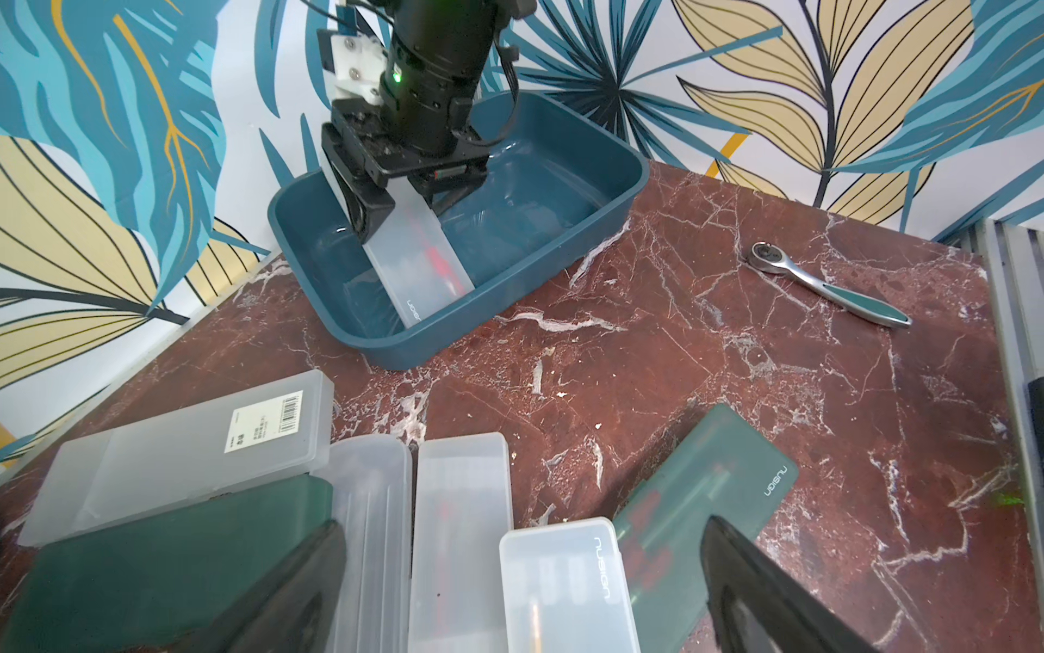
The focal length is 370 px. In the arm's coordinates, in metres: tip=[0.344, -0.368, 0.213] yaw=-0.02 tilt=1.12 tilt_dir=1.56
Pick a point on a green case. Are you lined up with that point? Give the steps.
Green case: pixel (125, 586)
Where the gripper would land, going straight down: (526, 579)
Error right in the picture ≈ -0.254 m
Error up in the picture ≈ -0.002 m
Picture right, in the arm's axes = (cos(yaw), sin(yaw)) = (cos(-0.02), sin(-0.02)) = (1.000, -0.020)
Picture up, in the arm's axes = (-sin(yaw), cos(yaw)) = (0.020, 1.000)
Move = error right * picture right + error up * picture up = -0.254 * (1.000, -0.020) + (-0.002) * (0.020, 1.000) = (-0.254, 0.003) m
New position = tip + move = (0.344, -0.368) + (-0.254, 0.003) = (0.090, -0.365) m
Distance to move = sqrt((-0.254)^2 + 0.003^2) = 0.254 m
Lined up (within 0.02 m)? 0.254 >= 0.02, so no
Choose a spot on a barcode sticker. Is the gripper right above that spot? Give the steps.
Barcode sticker: pixel (266, 420)
Where the gripper would land, going straight down: (526, 579)
Error right in the picture ≈ -0.199 m
Error up in the picture ≈ 0.097 m
Picture right, in the arm's axes = (cos(yaw), sin(yaw)) = (cos(-0.02), sin(-0.02)) = (1.000, -0.020)
Picture up, in the arm's axes = (-sin(yaw), cos(yaw)) = (0.020, 1.000)
Move = error right * picture right + error up * picture up = -0.199 * (1.000, -0.020) + 0.097 * (0.020, 1.000) = (-0.197, 0.101) m
New position = tip + move = (0.344, -0.368) + (-0.197, 0.101) = (0.147, -0.267) m
Distance to move = sqrt((-0.197)^2 + 0.101^2) = 0.221 m
Lined up (within 0.02 m)? 0.221 >= 0.02, so no
